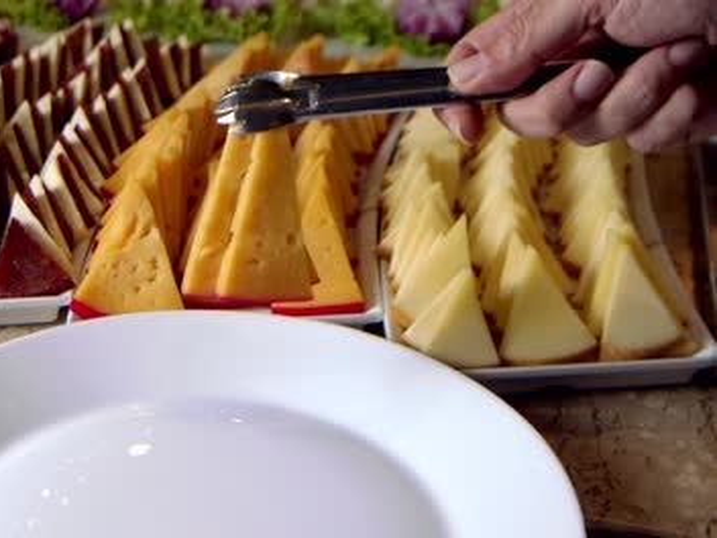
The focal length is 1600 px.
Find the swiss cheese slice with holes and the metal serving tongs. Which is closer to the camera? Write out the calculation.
Swiss cheese slice with holes: pixel (267, 231), depth ≈ 80.9 cm
Metal serving tongs: pixel (365, 92), depth ≈ 70.1 cm
Compare the depths: 70.1 < 80.9
Answer: metal serving tongs
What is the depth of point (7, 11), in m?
1.205
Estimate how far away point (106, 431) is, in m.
0.724
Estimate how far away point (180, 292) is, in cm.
82.1
